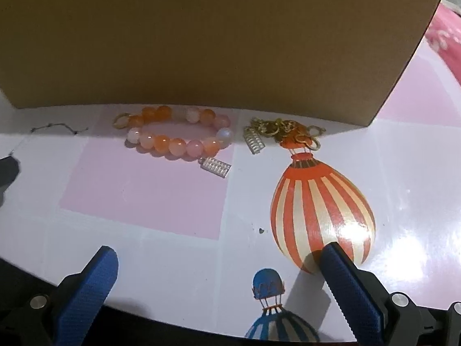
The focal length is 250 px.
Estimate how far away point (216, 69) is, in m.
0.134
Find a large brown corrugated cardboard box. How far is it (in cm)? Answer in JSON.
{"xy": [201, 34], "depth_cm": 11.3}
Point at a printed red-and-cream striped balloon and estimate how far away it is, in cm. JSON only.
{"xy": [322, 213], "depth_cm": 12.9}
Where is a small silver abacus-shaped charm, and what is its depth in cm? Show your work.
Pixel: (216, 167)
Endpoints: (199, 160), (228, 172)
Size in the image = √((228 - 199)² + (172 - 160)²) = 31 px
Physical size ≈ 1.8 cm
Depth = focal length · physical size / size in the image = 250 · 1.8 / 31 = 14.5 cm
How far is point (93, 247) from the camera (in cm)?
12.2
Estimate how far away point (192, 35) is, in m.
0.113
